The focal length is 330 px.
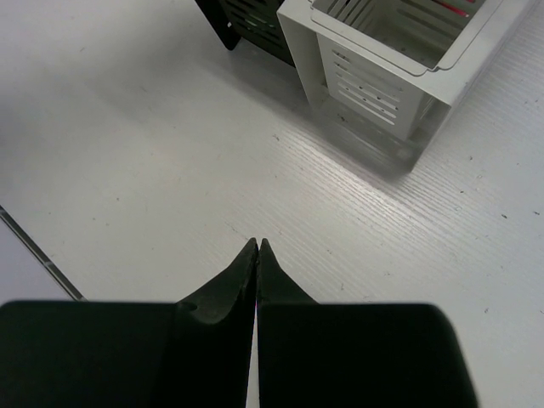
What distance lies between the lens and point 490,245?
25.7cm

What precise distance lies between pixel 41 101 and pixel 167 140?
0.182 meters

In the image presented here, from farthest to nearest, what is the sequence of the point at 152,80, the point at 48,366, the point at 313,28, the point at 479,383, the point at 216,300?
1. the point at 152,80
2. the point at 479,383
3. the point at 313,28
4. the point at 216,300
5. the point at 48,366

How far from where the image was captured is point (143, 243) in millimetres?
333

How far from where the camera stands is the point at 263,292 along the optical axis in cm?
8.6

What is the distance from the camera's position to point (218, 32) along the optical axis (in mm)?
312

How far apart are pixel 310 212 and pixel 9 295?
1.132 feet

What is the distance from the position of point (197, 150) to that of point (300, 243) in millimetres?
138

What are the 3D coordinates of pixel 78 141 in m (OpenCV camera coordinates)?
(-0.216, -0.075, 0.369)

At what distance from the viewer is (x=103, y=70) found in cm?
37.2

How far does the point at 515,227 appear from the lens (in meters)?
0.254

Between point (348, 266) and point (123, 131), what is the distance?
0.887 ft

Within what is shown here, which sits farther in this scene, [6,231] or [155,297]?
[6,231]

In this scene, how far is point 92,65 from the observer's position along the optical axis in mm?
377

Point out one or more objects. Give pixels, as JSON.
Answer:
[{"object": "white organizer", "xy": [382, 76]}]

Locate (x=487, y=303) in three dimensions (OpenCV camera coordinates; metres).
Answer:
(0.165, 0.073, 0.252)

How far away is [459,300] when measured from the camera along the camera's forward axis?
25.7 centimetres

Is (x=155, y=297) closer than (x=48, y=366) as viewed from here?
No
